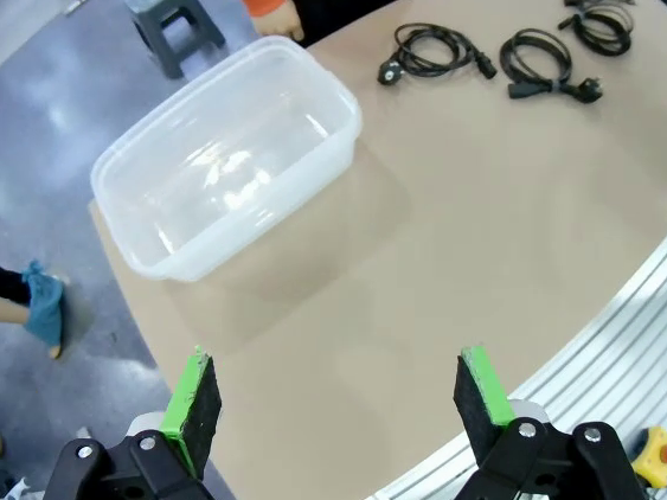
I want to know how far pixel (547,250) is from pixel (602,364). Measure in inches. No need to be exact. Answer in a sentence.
Pixel (602,364) lies at a distance from pixel (547,250) of about 10 inches.
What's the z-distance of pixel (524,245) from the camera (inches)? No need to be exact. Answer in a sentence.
The distance between the lens and pixel (524,245) is 20 inches.
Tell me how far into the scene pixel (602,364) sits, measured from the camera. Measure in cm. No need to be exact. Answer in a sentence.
Pixel (602,364) lies at roughly 58 centimeters from the camera.
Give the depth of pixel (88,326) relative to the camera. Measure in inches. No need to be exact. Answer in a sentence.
From where the picture was taken, pixel (88,326) is about 61 inches away.
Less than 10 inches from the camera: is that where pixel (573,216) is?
no
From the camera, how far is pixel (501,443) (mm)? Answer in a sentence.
Pixel (501,443) sits 89 millimeters from the camera.
